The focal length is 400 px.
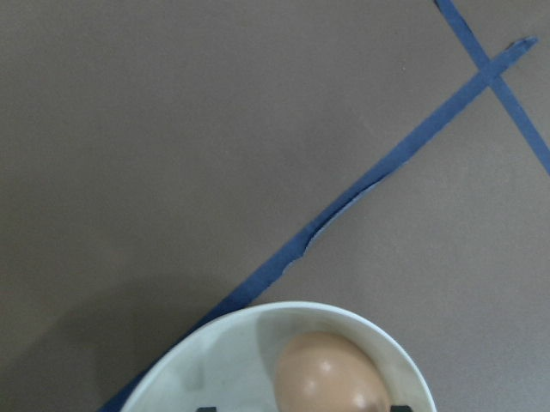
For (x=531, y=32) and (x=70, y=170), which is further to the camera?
(x=531, y=32)

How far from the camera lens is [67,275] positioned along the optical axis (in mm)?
161

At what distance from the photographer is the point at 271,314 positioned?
0.168 m

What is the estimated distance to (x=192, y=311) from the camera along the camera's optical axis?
17.3cm

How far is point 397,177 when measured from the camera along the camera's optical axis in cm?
20.1

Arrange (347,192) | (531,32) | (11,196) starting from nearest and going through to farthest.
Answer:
(11,196), (347,192), (531,32)

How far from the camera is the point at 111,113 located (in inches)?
6.59

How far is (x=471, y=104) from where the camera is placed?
215mm

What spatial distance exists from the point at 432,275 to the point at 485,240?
0.037 m

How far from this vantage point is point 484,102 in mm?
217

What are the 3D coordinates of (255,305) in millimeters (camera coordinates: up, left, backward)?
(-44, 9, -180)

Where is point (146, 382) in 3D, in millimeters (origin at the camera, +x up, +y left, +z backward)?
(-63, 46, -143)

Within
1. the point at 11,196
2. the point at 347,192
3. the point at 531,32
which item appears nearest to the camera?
the point at 11,196

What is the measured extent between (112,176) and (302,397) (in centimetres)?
11.7

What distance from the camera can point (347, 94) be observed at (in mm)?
196

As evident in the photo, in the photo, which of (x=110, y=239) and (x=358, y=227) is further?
(x=358, y=227)

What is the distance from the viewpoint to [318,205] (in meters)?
0.190

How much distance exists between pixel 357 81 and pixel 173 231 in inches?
4.51

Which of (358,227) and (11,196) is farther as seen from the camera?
(358,227)

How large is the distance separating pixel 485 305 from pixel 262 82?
16.3 centimetres

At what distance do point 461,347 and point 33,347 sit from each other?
7.83 inches

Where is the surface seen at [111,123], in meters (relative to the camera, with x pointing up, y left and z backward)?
(0.036, 0.069, -0.167)

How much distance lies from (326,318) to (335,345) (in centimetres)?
1.1
